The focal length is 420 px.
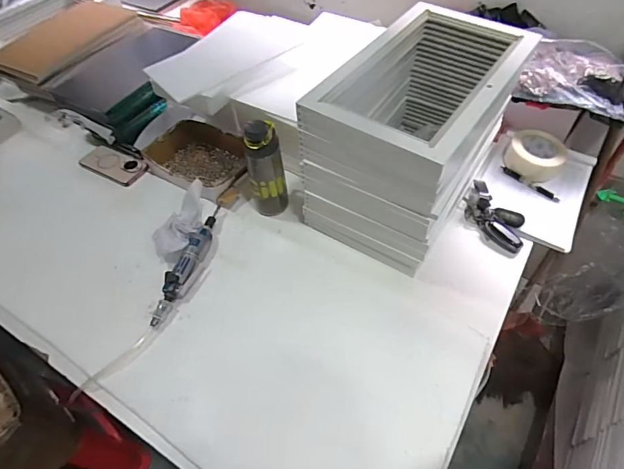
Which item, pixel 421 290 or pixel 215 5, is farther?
pixel 215 5

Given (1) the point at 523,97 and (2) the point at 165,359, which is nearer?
(2) the point at 165,359

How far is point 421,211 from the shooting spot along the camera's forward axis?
66.5cm

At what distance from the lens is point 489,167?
0.988m

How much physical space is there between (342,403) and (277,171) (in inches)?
18.38

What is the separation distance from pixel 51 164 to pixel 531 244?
111.1 cm

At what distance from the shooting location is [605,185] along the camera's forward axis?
3.730 feet

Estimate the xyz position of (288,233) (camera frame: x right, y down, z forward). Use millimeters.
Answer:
(-50, -2, 903)

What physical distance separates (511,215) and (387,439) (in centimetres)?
53.8

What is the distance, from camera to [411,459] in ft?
2.008

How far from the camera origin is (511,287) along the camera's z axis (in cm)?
81.3

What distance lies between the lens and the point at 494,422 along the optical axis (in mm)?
1445

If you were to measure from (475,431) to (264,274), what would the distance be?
3.534ft

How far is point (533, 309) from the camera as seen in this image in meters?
1.390

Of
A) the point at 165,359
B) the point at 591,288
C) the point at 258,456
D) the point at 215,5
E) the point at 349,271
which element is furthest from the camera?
the point at 215,5

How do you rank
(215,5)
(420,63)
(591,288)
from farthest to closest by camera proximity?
(215,5)
(591,288)
(420,63)

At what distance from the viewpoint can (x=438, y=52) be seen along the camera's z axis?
2.961ft

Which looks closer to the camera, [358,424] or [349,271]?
[358,424]

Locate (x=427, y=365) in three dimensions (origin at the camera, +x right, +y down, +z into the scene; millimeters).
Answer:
(196, 222, 698)

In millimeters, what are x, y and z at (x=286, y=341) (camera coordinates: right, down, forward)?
(-47, 197, 766)

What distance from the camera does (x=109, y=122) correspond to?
3.348ft

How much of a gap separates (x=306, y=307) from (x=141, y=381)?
31.0 centimetres

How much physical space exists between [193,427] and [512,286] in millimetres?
637
